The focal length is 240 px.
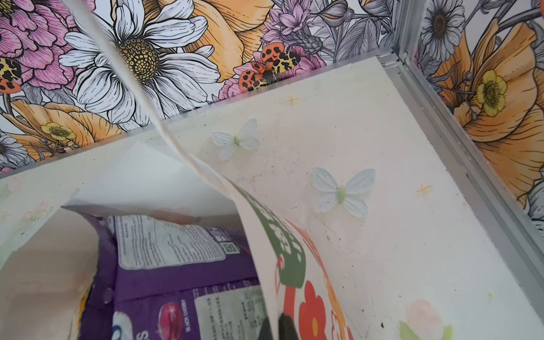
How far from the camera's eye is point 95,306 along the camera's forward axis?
11.4cm

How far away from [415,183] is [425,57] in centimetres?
29.3

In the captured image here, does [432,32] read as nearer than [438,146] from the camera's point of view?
No

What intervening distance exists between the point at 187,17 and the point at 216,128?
0.202 meters

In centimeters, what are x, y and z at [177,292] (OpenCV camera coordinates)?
(-5.4, 6.6, 13.8)

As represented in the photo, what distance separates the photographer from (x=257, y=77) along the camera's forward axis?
0.610 metres

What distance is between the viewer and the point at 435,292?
30.3 centimetres

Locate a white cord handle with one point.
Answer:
(106, 48)

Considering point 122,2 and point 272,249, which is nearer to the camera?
point 272,249

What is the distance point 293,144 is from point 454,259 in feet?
1.025

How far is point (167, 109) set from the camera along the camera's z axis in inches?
25.02

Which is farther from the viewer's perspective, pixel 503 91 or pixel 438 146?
pixel 438 146

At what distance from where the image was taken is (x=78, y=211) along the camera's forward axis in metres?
0.158

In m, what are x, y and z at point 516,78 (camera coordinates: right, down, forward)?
(0.341, -0.118, 0.340)

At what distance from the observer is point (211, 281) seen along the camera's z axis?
0.504 ft

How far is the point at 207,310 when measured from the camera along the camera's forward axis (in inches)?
5.54

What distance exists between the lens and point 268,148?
501mm

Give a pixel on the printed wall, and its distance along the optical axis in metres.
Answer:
(494, 117), 0.386 metres

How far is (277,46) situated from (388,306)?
0.512m
